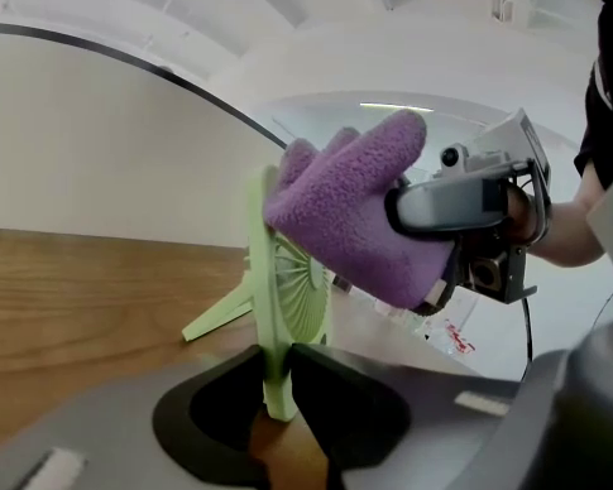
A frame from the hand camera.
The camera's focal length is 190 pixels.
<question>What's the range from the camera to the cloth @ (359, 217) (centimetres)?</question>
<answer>8.1 centimetres from the camera.</answer>
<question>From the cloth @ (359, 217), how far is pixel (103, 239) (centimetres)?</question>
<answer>The distance is about 33.4 centimetres.</answer>
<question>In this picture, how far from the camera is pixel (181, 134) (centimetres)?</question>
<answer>The depth is 23.7 centimetres.</answer>
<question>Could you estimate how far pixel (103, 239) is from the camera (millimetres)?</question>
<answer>Looks like 186 millimetres.</answer>
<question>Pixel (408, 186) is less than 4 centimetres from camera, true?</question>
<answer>No</answer>
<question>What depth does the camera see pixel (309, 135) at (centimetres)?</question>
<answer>About 384.4 centimetres from the camera.</answer>
